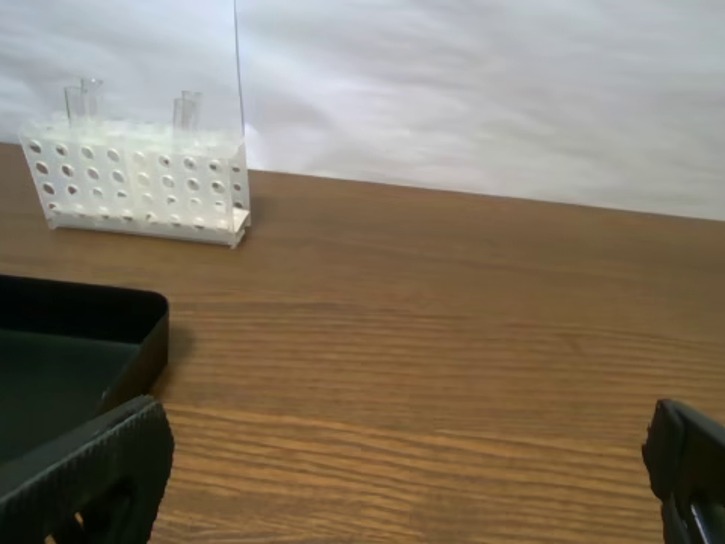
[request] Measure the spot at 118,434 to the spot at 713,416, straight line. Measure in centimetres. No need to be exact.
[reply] 39
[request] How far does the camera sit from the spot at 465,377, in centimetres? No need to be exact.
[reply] 35
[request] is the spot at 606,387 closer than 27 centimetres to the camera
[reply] No.
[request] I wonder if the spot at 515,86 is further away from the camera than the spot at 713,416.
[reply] Yes.
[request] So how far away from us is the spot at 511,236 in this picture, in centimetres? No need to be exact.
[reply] 54
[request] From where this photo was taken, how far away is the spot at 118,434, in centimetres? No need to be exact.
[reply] 9
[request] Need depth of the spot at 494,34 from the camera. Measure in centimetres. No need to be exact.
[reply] 53
